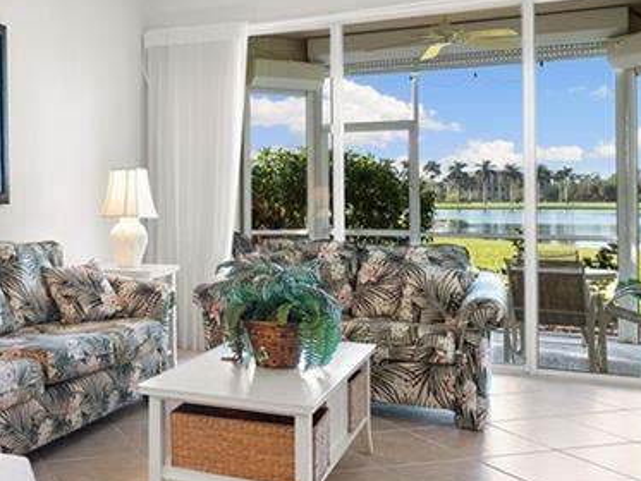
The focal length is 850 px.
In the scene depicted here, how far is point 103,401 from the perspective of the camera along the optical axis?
12.7ft

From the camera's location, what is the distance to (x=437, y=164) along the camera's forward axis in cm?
593

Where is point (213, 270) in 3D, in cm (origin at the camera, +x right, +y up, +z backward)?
(-79, -22, -616)

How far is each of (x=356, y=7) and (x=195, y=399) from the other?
375 centimetres

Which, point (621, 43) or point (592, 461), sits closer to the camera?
point (592, 461)

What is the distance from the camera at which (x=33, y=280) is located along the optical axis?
4.23 m

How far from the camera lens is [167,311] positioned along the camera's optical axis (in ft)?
15.0

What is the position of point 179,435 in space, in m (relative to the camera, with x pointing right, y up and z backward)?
(-0.50, -0.67, -2.95)

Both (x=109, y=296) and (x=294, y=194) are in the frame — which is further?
(x=294, y=194)

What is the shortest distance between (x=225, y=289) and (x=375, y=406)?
5.50 ft

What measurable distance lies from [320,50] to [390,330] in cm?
244

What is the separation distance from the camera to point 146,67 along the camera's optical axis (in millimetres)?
6255

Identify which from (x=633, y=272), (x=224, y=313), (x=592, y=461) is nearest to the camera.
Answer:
(x=224, y=313)

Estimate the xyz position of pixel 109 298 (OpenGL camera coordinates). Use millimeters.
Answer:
(-1123, -310, -4404)

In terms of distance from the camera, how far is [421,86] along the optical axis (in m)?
5.92

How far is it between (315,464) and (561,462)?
1313 millimetres

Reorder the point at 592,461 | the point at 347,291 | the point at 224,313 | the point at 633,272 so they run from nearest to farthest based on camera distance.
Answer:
the point at 224,313
the point at 592,461
the point at 347,291
the point at 633,272

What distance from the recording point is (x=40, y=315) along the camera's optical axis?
4199mm

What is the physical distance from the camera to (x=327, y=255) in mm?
4973

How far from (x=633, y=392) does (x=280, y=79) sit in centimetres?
293

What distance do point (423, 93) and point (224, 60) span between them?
1.39 metres

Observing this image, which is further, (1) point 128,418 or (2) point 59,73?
(2) point 59,73

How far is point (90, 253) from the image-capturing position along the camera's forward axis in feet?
18.1
